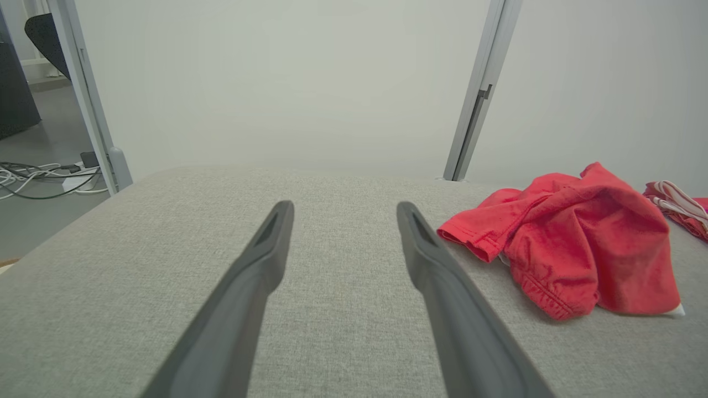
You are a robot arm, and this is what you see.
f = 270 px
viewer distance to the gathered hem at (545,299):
21.8 cm
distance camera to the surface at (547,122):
69.3 cm
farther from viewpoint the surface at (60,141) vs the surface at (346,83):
the surface at (60,141)
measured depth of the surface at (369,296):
23.6 cm
